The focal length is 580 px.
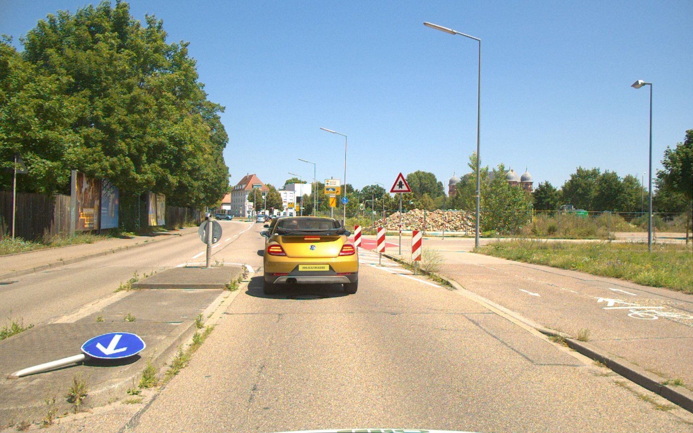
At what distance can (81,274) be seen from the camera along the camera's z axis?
48.3ft

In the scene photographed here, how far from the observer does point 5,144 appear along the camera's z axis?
19261 mm

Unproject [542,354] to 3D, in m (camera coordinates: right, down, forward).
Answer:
(2.11, 1.50, 6.46)

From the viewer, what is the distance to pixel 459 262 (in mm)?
17811

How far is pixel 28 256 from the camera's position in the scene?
61.3 feet

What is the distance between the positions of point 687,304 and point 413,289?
4.79 meters

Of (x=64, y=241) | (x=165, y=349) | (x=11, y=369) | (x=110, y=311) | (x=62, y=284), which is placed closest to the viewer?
(x=11, y=369)

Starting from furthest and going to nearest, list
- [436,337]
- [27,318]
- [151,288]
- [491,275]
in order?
[491,275] > [151,288] > [27,318] > [436,337]

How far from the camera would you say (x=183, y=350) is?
6.55 m

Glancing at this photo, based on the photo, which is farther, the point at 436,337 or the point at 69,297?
the point at 69,297

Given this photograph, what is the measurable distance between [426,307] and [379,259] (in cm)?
1059

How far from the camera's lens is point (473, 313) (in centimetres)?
914

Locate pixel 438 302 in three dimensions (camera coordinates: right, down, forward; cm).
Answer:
(148, 148, 1004)

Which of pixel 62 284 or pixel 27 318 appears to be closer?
pixel 27 318

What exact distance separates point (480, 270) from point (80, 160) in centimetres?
1514

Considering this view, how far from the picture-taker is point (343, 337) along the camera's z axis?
23.5 ft

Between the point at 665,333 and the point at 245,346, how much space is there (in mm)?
5153

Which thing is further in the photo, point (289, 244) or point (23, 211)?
point (23, 211)

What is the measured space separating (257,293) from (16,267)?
26.9ft

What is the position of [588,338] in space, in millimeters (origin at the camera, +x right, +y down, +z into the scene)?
(2819, 1426, 6963)

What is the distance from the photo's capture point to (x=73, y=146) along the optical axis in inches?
865

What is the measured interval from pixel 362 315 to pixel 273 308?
1.58 meters

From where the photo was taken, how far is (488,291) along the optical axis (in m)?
11.5
